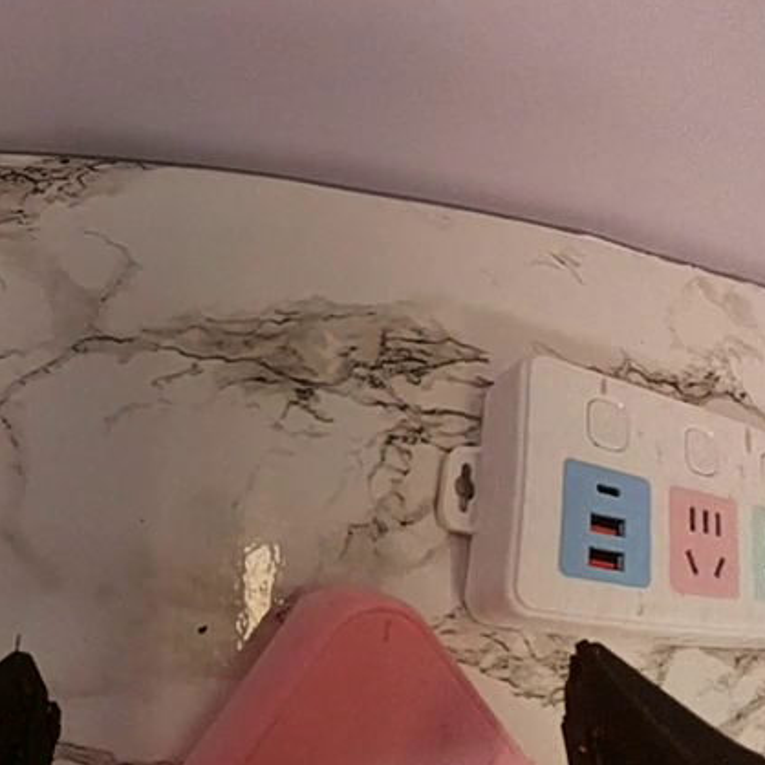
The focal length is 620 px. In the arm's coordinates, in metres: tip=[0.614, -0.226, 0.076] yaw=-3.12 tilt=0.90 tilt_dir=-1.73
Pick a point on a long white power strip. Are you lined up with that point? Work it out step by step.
Long white power strip: pixel (632, 509)
Spot straight below the gripper: (285, 687)
Error right in the image: about 0.106 m
Error up in the image: about 0.040 m
Image right, in the arm's axes = (cos(yaw), sin(yaw)) = (cos(-3.12), sin(-3.12)) = (-1.000, -0.022)
Image up, in the arm's axes = (-sin(yaw), cos(yaw)) = (0.022, -1.000)
Move = error right * image right + error up * image up = 0.106 * (-1.000, -0.022) + 0.040 * (0.022, -1.000) = (-0.105, -0.042) m
Goal = tip + move = (0.614, -0.226) + (-0.105, -0.042) = (0.509, -0.268) m
Distance to move = sqrt((-0.105)^2 + (-0.042)^2) = 0.113 m
Lined up (within 0.02 m)? 0.113 >= 0.02, so no
